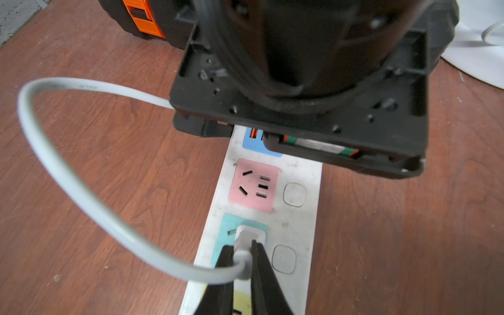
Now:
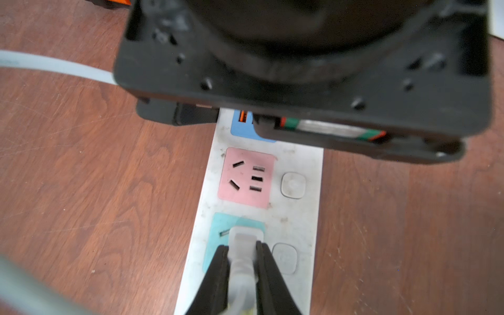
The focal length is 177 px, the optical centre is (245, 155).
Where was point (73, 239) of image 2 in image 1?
[92, 235]
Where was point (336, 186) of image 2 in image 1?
[335, 206]
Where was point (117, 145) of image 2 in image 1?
[140, 154]
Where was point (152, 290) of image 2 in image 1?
[158, 290]
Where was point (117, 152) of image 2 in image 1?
[139, 160]
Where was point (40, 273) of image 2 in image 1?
[58, 264]
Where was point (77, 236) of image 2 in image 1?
[96, 233]
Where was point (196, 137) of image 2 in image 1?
[210, 151]
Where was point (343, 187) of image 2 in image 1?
[342, 207]
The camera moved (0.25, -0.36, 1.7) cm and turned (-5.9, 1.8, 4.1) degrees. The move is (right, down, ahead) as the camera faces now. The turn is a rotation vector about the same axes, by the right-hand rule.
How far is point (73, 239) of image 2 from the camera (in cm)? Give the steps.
Match in image 1: (92, 235)
Lens distortion: small, but non-square pixels can throw off triangulation
Depth by eye: about 15.0 cm
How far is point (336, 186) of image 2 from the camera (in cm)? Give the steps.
Match in image 1: (335, 206)
Lens distortion: small
Without the rotation = (335, 206) rotated by (5.9, -1.8, -4.1) degrees = (329, 180)
Shift in x = 329 - 336 = -7 px, too small to triangulate
Depth by eye: about 14.6 cm
